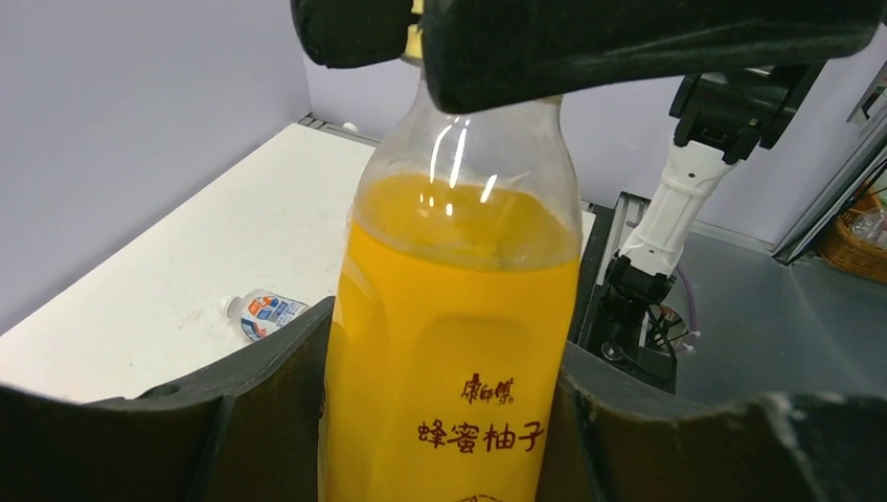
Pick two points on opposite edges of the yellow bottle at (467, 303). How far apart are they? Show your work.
Real size ≈ 4.5 cm
Opposite edges: (339, 286), (569, 318)
Apparent size = √((569 - 339)² + (318 - 286)²) = 232 px
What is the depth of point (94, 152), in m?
0.656
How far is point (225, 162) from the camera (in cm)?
89.6
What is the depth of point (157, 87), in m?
0.708
